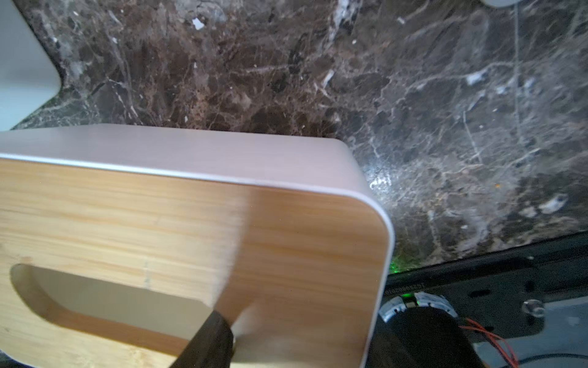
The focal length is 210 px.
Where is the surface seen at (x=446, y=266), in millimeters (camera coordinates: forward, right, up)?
(181, 136, -63)

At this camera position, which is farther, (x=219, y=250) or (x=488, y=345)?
(x=488, y=345)

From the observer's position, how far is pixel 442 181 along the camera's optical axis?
0.519 ft

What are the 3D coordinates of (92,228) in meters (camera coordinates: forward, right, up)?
(0.083, -0.080, -0.015)

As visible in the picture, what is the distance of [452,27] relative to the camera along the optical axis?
0.419ft

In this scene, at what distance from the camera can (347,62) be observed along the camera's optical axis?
140mm

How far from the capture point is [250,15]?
138mm

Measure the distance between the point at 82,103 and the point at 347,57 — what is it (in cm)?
21.7

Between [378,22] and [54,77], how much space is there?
244 millimetres

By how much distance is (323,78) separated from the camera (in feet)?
0.477

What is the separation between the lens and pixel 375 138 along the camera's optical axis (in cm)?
15.4

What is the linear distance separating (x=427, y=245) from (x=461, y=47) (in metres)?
0.137

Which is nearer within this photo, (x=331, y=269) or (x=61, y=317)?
(x=331, y=269)

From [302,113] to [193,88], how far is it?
0.086 metres

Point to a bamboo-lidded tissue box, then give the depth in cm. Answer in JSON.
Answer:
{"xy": [191, 223], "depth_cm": 7.0}

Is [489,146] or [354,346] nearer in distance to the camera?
[354,346]

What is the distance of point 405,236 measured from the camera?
0.176m

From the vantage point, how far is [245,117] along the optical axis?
0.160 metres
